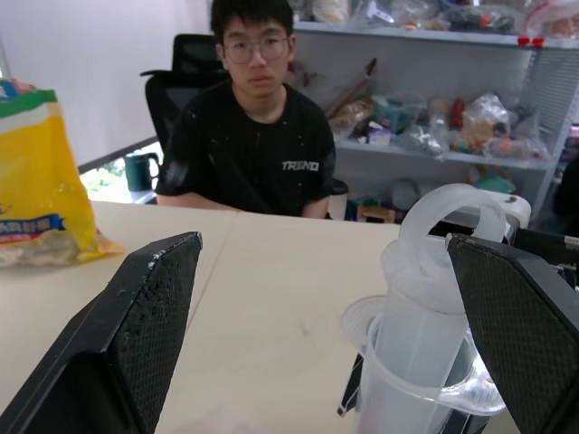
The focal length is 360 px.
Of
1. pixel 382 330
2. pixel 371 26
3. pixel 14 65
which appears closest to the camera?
pixel 382 330

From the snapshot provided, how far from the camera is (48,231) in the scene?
47.8 cm

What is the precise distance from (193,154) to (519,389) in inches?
36.04

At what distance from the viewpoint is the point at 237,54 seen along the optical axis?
796 mm

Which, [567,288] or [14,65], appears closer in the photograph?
[567,288]

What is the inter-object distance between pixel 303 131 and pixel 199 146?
27.6 cm

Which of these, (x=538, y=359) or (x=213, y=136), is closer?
(x=538, y=359)

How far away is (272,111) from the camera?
90.5cm

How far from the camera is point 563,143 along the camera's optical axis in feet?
4.834

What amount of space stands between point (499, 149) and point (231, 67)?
1.228 m

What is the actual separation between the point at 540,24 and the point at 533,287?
1720mm

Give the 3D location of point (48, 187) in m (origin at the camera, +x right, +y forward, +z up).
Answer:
(-0.316, 0.463, 0.044)

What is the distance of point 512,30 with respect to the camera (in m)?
1.344

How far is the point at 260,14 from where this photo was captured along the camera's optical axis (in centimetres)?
76.3

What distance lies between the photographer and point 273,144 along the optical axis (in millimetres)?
931

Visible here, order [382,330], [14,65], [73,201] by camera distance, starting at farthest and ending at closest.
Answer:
[14,65], [73,201], [382,330]

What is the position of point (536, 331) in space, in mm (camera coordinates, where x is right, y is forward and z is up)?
(47, 67, -21)

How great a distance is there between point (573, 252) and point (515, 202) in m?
0.031

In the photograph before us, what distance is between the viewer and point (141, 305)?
66 millimetres

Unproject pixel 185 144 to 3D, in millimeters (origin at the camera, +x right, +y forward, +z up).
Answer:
(-261, 906, 195)

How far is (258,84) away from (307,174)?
28.4 centimetres

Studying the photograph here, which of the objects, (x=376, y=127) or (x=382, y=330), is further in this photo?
(x=376, y=127)

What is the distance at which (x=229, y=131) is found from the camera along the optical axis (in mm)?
902
